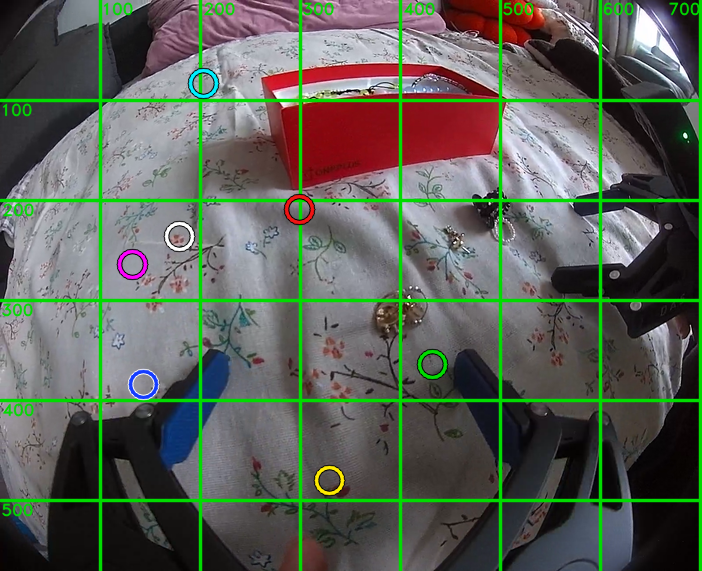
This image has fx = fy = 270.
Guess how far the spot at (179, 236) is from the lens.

It's 5.6 in away.

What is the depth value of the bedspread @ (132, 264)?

Looks like 5.2 in.

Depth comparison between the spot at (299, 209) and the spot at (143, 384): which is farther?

The spot at (299, 209), it's more distant.

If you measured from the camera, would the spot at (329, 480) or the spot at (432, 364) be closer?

the spot at (329, 480)

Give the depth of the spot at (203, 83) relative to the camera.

10.7 in, roughly.

